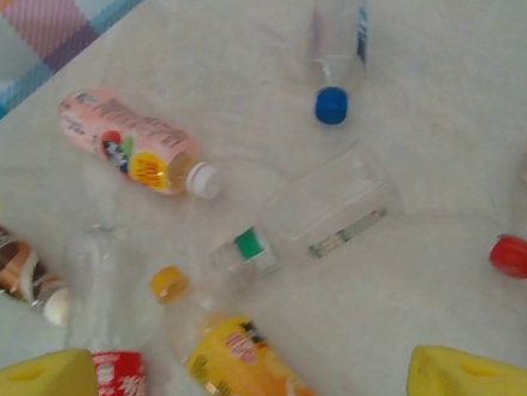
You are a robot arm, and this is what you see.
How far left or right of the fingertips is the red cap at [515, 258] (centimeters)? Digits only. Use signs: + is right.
+18.8

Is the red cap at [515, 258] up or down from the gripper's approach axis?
down

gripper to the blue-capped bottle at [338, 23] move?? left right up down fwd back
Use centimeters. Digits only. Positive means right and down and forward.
[+9.1, -1.8, +42.5]

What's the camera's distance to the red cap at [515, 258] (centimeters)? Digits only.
32.9

